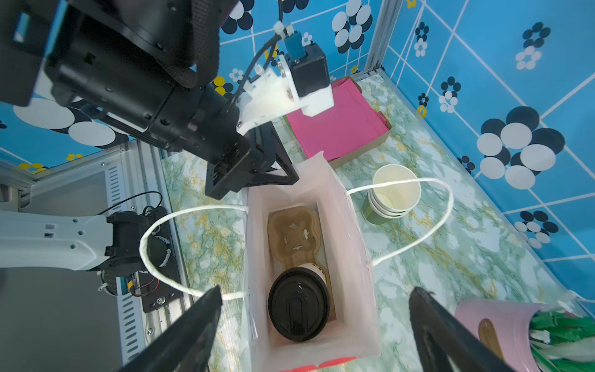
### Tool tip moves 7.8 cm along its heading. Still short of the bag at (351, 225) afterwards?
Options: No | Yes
Yes

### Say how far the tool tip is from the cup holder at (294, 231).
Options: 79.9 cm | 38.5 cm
38.5 cm

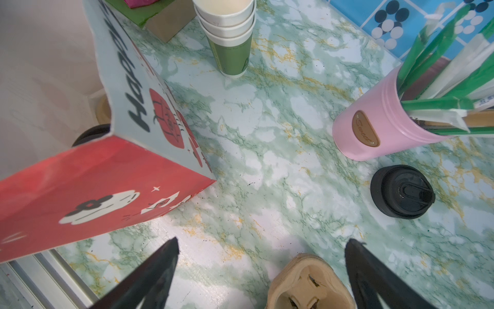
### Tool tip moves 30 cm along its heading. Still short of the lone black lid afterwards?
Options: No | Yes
No

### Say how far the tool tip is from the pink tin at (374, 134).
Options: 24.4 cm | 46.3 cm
24.4 cm

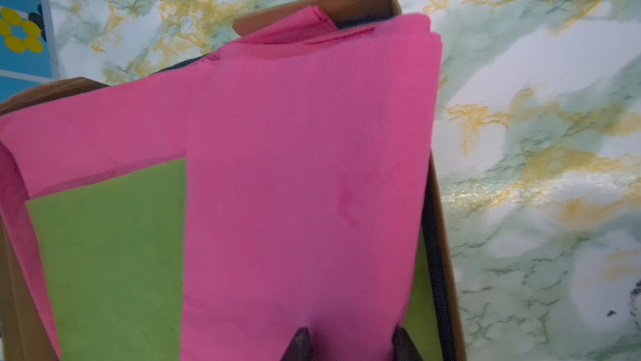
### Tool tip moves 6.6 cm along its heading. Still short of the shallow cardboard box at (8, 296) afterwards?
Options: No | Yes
No

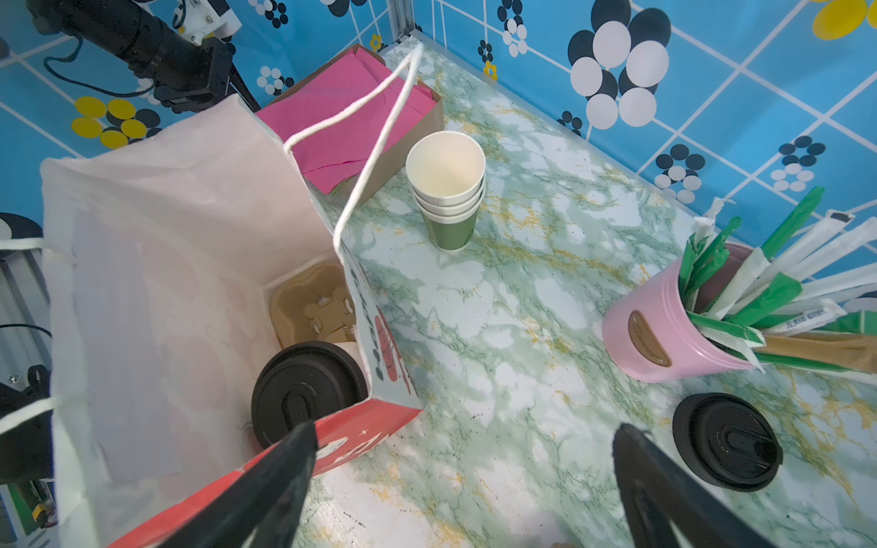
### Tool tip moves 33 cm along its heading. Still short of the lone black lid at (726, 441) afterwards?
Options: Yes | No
No

